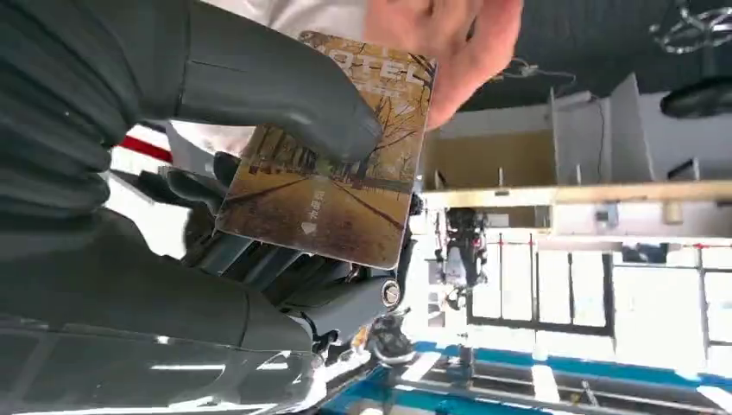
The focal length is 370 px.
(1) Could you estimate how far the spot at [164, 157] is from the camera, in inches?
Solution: 56.3 inches
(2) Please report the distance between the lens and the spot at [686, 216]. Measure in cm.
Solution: 236.8 centimetres
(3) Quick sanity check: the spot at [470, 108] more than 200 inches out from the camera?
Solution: no
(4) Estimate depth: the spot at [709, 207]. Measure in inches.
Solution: 91.7 inches
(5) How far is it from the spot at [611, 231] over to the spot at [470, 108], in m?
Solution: 1.348 metres
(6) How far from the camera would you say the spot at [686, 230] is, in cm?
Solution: 235.1 centimetres
